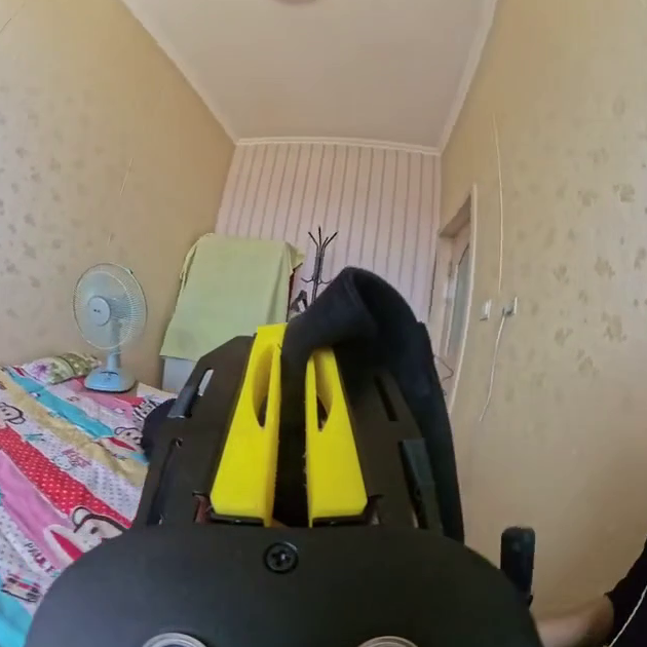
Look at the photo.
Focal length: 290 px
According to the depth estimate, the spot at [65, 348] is 1.47 m from the camera.
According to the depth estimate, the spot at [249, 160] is 3.07 m from the camera.
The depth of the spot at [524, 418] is 1.19 m.
